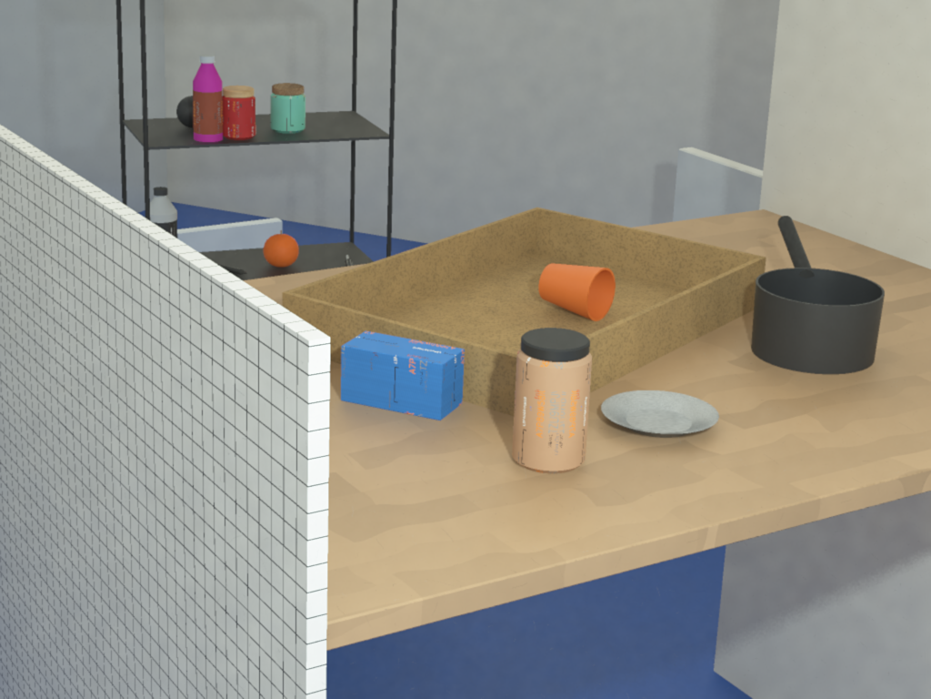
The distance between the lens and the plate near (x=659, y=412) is 2.07 m.
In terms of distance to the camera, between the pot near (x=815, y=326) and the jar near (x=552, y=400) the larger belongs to the pot.
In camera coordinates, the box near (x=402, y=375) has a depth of 2.03 m.
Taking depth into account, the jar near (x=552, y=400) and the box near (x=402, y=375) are 0.24 m apart.
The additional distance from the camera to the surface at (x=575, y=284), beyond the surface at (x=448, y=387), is 0.34 m.
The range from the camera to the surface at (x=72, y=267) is 1.94 m.
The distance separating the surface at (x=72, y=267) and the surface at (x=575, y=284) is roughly 0.73 m.
